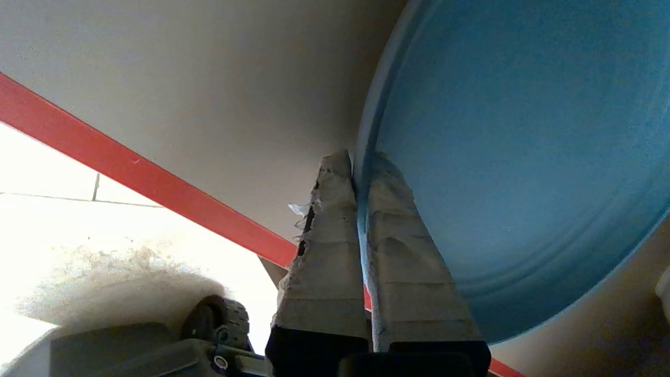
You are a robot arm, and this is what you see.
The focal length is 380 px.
Could you estimate how far pixel <250, 268> is from the camera? -> 74.6 cm.
Estimate depth: pixel <88, 295>. -> 60.3 cm.
Please report the distance between the lens and pixel <114, 309>. -> 63.5 cm.
In this picture, how far from the camera is pixel <43, 285>? -> 56.2 cm.
